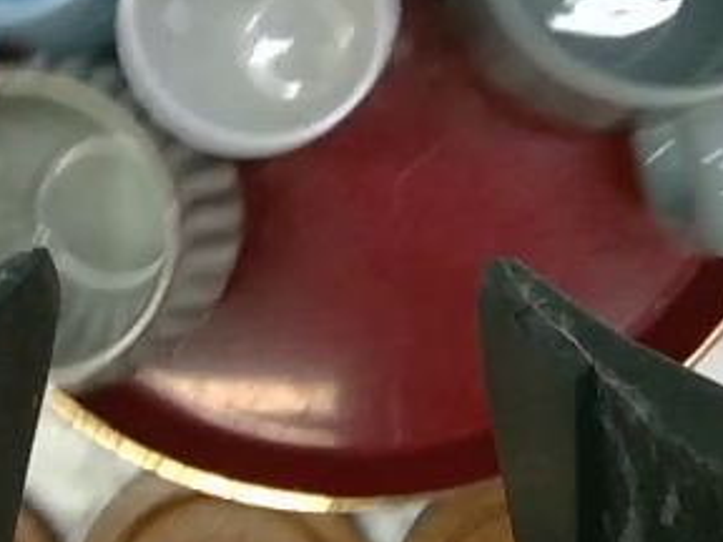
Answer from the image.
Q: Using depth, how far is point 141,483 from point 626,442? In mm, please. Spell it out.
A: Two hundred eighty-four millimetres.
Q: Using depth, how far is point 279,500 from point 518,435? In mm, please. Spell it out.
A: Two hundred eleven millimetres.
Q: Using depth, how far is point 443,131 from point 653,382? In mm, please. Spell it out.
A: Two hundred thirty-six millimetres.
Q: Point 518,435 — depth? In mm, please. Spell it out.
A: One hundred twenty-nine millimetres.
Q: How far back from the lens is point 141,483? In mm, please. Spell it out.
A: Three hundred forty-seven millimetres.
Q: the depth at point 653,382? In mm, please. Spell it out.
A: Ninety-nine millimetres.
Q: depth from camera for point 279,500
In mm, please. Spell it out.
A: Three hundred twenty-seven millimetres.
